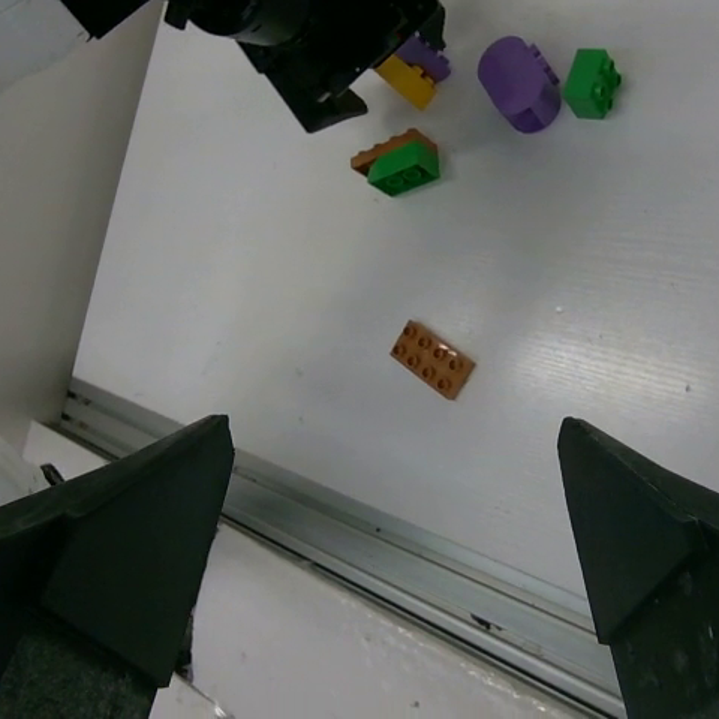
Seen from the camera, does reaching the purple brick at <520, 83> from its left put the hand between the yellow brick at <405, 78> and the purple brick at <520, 83>? Answer: yes
Which of the purple brick at <520, 83> or the yellow brick at <405, 78> would come nearer the other if slid rightward in the camera's view? Answer: the yellow brick
